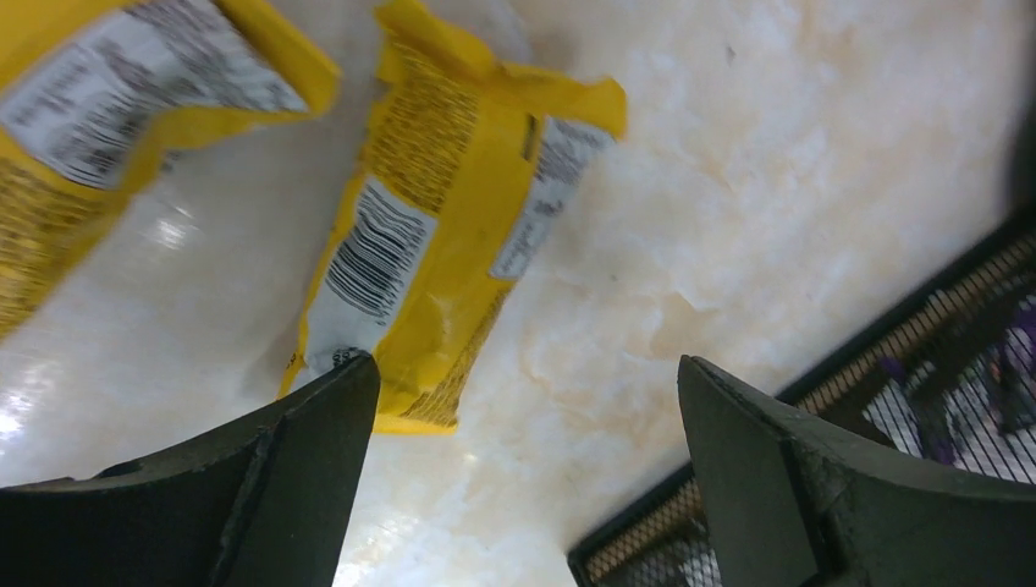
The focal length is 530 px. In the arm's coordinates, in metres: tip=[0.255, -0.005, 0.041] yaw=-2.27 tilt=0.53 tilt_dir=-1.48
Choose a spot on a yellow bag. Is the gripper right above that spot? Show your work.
Yellow bag: at (452, 207)
Going straight down, the gripper lands at: (493, 314)
Offset right in the picture ≈ -0.020 m
Offset up in the picture ≈ 0.050 m
Picture right, in the arm's axes = (cos(yaw), sin(yaw)) = (cos(-2.27), sin(-2.27)) = (-0.644, -0.765)
Picture up, in the arm's axes = (-sin(yaw), cos(yaw)) = (0.765, -0.644)
Move = offset right × picture right + offset up × picture up = -0.020 × (-0.644, -0.765) + 0.050 × (0.765, -0.644) = (0.051, -0.017) m
Goal = tip + move = (0.255, -0.005) + (0.051, -0.017) = (0.306, -0.022) m
Length of the move = √(0.051² + (-0.017)²) = 0.054 m
Lined up (within 0.02 m)? 0.054 ≥ 0.02, so no
